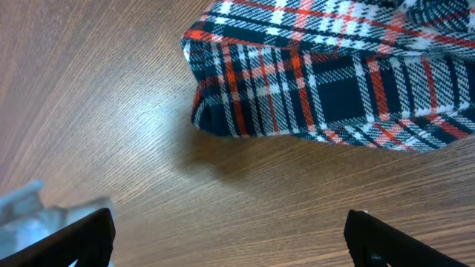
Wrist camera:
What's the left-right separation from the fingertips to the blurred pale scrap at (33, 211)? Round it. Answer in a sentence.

The sideways correction needed to align the end effector with the blurred pale scrap at (33, 211) is 33 centimetres to the left.

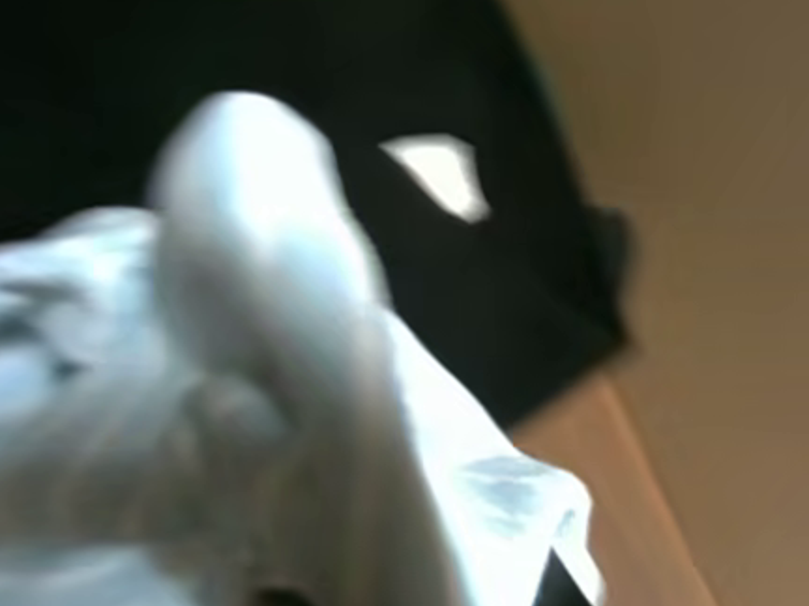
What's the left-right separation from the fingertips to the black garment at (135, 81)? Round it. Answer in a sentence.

The sideways correction needed to align the end effector with the black garment at (135, 81) is 8 centimetres to the left.

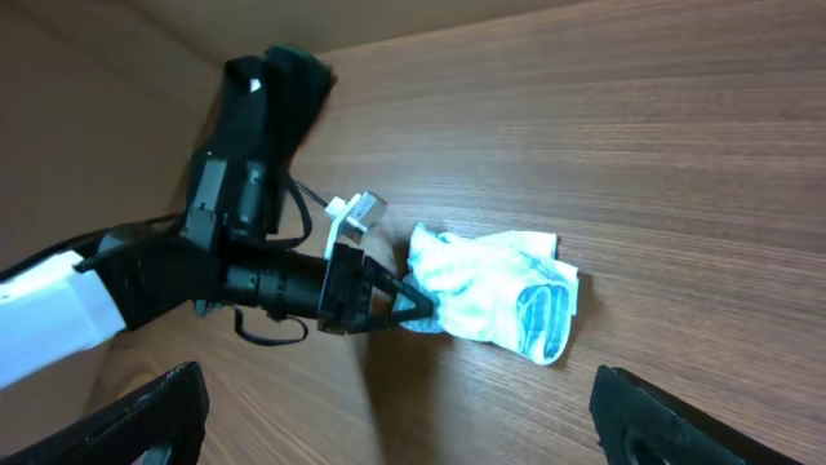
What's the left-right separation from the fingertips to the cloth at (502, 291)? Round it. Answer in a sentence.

The sideways correction needed to align the end effector with the cloth at (502, 291) is 7 centimetres to the right.

